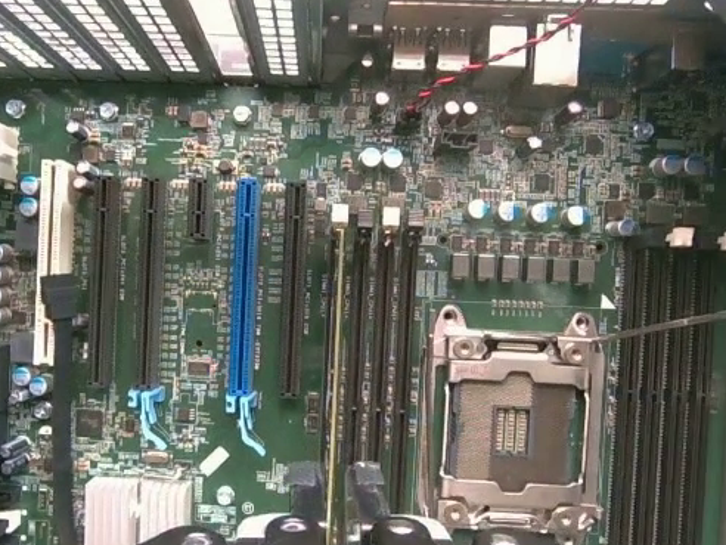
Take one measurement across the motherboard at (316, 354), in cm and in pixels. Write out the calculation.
Physical span ≈ 30.7 cm
Endpoints: (15, 363), (724, 344)
Span in pixels = √((724 − 15)² + (363 − 344)²) = 709 px
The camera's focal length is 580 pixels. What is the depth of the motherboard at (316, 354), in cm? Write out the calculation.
Depth = focal length × physical span ÷ span in pixels = 580 × 30.7 ÷ 709 = 25.1 cm
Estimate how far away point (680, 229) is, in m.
0.225
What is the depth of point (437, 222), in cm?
24.9
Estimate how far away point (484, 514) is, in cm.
24.5
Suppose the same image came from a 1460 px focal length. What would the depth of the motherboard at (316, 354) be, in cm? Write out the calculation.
Depth = focal length × physical span ÷ span in pixels = 1460 × 30.7 ÷ 709 = 63.2 cm
